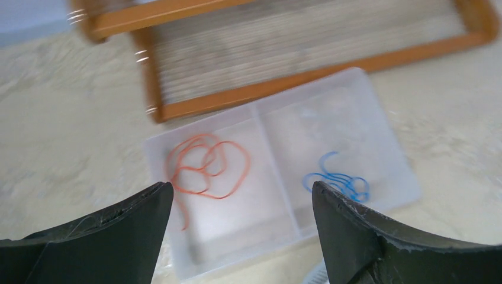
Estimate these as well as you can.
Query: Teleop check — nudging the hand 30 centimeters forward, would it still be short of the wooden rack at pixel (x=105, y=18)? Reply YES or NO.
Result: NO
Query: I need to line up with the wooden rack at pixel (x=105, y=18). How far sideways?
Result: For the wooden rack at pixel (x=105, y=18): 128 millimeters to the left.
